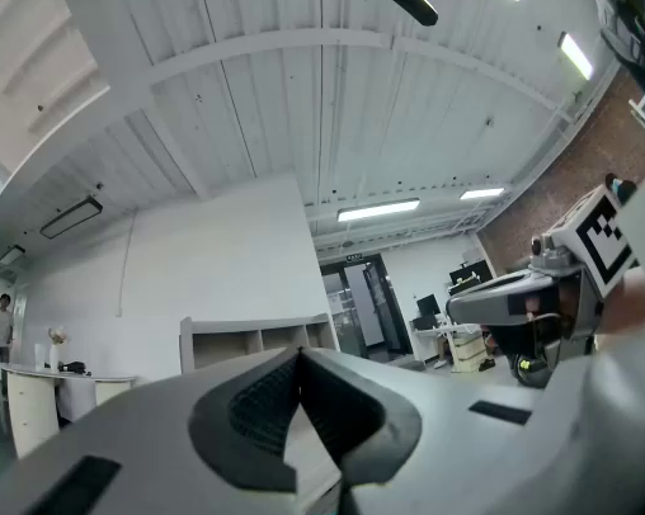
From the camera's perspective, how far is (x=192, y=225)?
1.629 meters

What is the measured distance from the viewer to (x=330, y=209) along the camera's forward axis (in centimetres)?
269.0

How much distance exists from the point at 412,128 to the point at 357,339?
378.2cm

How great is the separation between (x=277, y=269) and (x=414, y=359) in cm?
364.9

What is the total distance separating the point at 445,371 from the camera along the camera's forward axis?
9.186 ft

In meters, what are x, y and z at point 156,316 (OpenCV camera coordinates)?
(-1.402, 0.524, 1.245)

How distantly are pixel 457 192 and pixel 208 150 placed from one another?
3.874 m

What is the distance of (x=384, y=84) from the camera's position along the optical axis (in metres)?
1.355

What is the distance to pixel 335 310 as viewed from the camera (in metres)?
4.100

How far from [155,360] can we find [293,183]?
6.900ft

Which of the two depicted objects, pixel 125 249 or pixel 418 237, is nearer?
pixel 125 249

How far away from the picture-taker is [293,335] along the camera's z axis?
1.069 metres

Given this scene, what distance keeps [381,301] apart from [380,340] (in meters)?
0.919

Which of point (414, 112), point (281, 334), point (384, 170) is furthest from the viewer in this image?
point (384, 170)

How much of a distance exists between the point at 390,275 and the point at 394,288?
30.3 centimetres

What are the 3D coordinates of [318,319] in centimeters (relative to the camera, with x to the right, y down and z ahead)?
(-2.3, 39.4, 119.5)

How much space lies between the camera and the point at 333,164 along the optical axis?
82.49 inches

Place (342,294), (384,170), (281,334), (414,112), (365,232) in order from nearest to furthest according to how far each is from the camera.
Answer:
(281,334)
(414,112)
(384,170)
(365,232)
(342,294)

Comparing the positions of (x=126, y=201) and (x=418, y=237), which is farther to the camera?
(x=418, y=237)

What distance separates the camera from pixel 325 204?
271.2cm

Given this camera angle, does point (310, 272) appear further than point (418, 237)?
No

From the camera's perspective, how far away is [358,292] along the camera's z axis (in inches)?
183.38

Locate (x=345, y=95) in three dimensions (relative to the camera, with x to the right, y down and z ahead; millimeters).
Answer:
(249, -1414, 1394)
